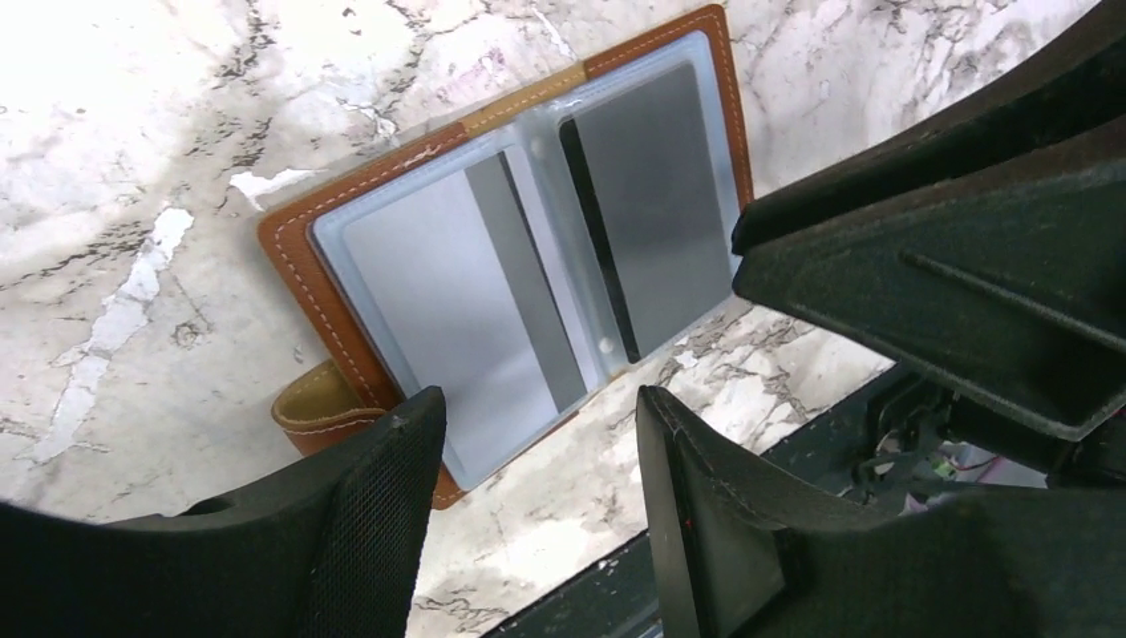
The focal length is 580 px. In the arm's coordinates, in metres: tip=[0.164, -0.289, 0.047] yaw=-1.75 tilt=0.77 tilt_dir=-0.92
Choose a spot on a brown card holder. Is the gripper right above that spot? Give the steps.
Brown card holder: pixel (329, 404)
Where the gripper would land: (490, 362)
Error right in the picture ≈ -0.045 m
Error up in the picture ≈ -0.004 m
Picture right, in the arm's axes = (cos(yaw), sin(yaw)) = (cos(-1.75), sin(-1.75)) = (-0.178, -0.984)
Picture up, in the arm's axes = (-sin(yaw), cos(yaw)) = (0.984, -0.178)
Move = error right × picture right + error up × picture up = -0.045 × (-0.178, -0.984) + (-0.004) × (0.984, -0.178) = (0.004, 0.045) m
New position = tip + move = (0.164, -0.289) + (0.004, 0.045) = (0.168, -0.244) m
Length of the move = √(0.004² + 0.045²) = 0.045 m
Lined up (within 0.02 m)? 0.045 ≥ 0.02, so no
